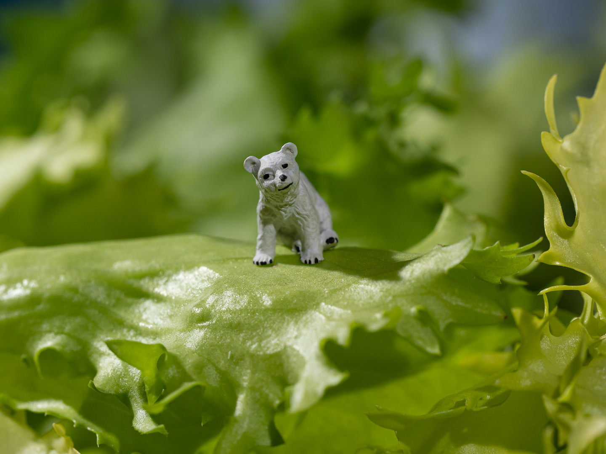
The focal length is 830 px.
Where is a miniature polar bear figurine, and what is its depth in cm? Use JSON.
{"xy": [289, 209], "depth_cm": 15.5}
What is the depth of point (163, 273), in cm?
16.4
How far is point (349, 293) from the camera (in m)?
0.146
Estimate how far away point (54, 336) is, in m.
0.162
